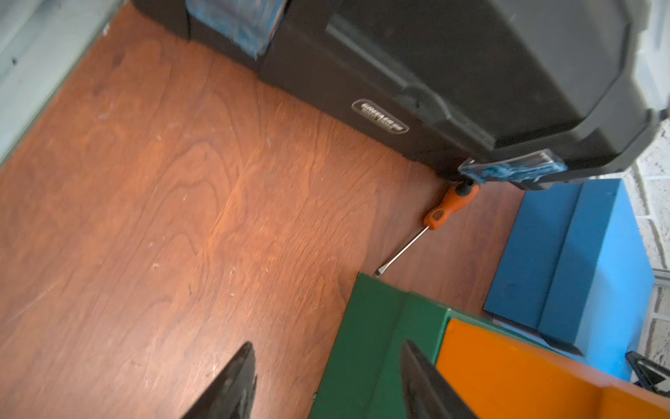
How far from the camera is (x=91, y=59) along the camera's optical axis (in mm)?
161

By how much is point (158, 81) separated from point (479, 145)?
10.17 inches

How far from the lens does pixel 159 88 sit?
0.586 feet

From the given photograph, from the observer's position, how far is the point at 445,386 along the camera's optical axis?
0.063 metres

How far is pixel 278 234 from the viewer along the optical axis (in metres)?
0.232

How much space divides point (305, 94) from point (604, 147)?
0.756 ft

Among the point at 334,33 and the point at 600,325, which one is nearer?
the point at 334,33

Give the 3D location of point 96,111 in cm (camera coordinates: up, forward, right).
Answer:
(6.7, 16.3, -16.4)

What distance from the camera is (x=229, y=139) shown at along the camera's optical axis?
20.4 centimetres

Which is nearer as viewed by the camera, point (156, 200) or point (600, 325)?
point (156, 200)

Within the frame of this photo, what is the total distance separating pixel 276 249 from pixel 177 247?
83 mm

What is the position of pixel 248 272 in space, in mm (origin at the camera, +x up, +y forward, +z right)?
(-52, 221, -77)

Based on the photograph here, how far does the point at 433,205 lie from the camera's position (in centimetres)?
33.4

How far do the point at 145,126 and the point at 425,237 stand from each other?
32.6cm

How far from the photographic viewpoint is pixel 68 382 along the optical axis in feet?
0.548

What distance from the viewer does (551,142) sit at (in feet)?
0.551

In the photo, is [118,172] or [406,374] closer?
[406,374]

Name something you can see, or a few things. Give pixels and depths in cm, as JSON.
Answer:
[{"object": "orange-handled screwdriver", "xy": [446, 206], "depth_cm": 31.6}]
